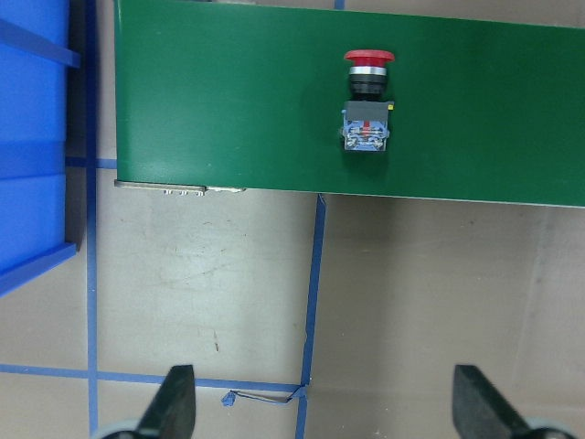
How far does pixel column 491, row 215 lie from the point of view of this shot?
18.0 inches
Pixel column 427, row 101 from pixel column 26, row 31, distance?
13.2 inches
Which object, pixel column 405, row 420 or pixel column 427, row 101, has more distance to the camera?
Pixel column 405, row 420
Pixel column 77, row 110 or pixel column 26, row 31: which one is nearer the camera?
Pixel column 26, row 31
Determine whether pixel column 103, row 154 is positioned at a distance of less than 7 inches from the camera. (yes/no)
No
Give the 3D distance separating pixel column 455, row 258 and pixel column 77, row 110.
16.8 inches
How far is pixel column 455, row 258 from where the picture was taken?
18.4 inches
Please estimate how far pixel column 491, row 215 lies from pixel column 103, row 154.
16.2 inches
